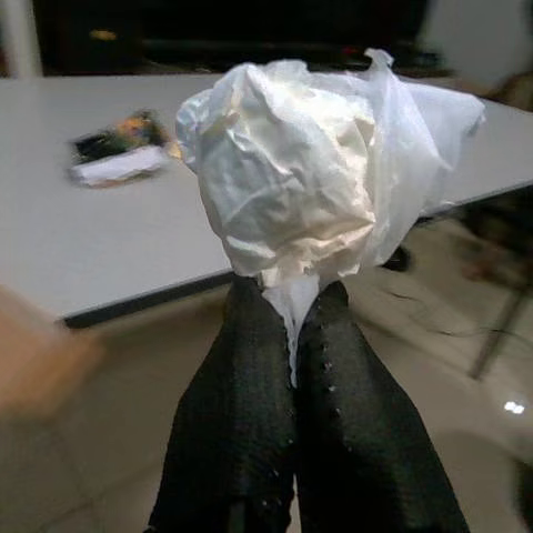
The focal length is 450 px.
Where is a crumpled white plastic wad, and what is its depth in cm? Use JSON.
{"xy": [304, 167], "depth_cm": 8.1}
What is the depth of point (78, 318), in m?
0.27
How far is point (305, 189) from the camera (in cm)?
8.2
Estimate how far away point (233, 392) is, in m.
0.06
